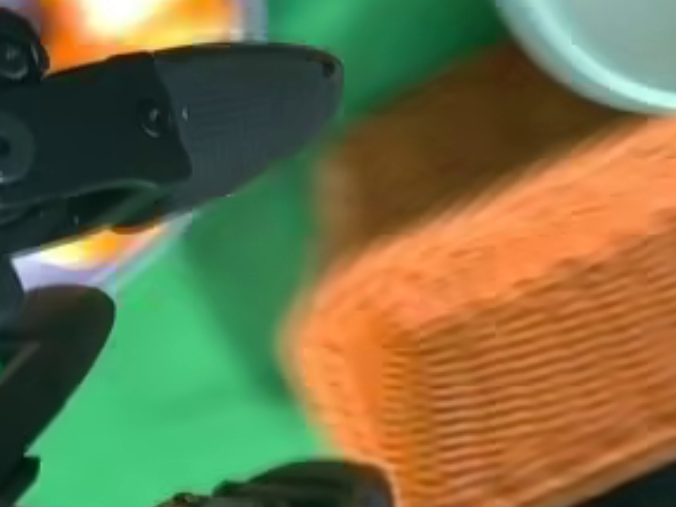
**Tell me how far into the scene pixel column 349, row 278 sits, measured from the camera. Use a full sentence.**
Pixel column 349, row 278 sits 26.5 centimeters from the camera.

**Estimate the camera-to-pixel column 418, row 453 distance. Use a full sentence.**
Pixel column 418, row 453 sits 39.0 centimeters from the camera.

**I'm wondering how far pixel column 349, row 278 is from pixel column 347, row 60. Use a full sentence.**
As the crow flies, pixel column 347, row 60 to pixel column 349, row 278 is 7.6 centimeters.

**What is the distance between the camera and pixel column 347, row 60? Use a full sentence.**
From the viewpoint of this photo, pixel column 347, row 60 is 30.0 centimeters away.

